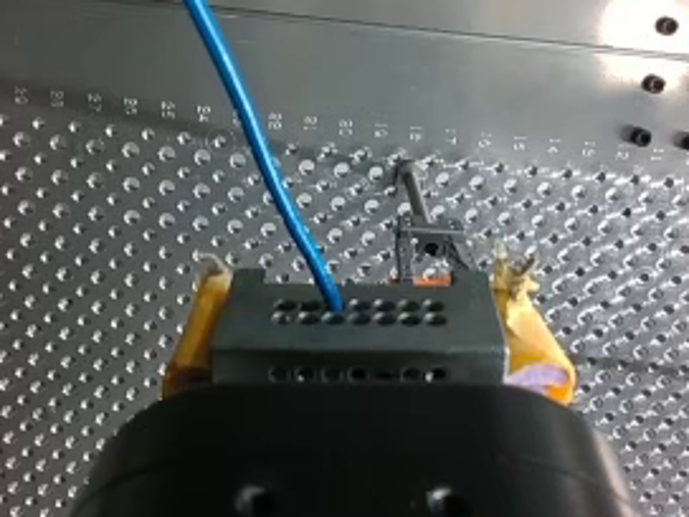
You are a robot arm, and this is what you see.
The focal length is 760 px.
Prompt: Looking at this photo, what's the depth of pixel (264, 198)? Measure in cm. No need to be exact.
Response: 47 cm

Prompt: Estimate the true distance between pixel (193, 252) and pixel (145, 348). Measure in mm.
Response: 77 mm

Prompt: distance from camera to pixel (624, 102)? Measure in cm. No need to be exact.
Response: 45 cm

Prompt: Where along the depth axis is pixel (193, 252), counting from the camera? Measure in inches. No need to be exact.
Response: 19 in

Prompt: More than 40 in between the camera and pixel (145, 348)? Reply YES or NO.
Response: NO

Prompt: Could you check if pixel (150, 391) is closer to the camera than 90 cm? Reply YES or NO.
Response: YES

